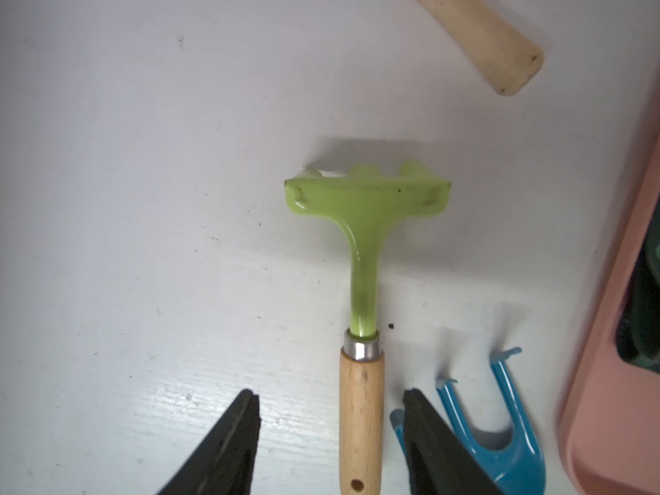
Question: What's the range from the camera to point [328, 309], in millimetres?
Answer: Around 160 millimetres.

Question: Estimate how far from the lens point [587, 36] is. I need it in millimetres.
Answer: Around 148 millimetres.

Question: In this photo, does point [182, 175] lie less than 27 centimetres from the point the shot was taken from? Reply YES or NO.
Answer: YES.

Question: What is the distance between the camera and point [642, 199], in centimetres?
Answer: Around 15.1 centimetres.

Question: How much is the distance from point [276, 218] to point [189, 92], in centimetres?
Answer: Around 8.1 centimetres.

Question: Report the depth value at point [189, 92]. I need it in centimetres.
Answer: Around 15.3 centimetres.

